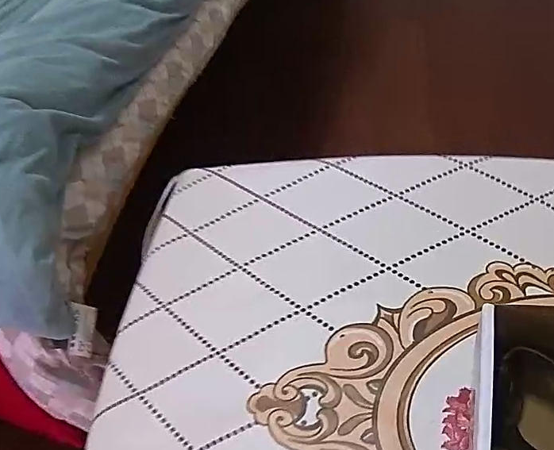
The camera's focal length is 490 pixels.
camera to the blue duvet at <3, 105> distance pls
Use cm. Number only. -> 38.7
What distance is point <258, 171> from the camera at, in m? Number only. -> 0.420
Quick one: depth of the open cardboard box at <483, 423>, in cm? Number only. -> 17.2
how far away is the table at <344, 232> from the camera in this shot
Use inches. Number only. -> 13.8
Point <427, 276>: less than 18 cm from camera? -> No.
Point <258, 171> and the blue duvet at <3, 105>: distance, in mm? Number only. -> 248
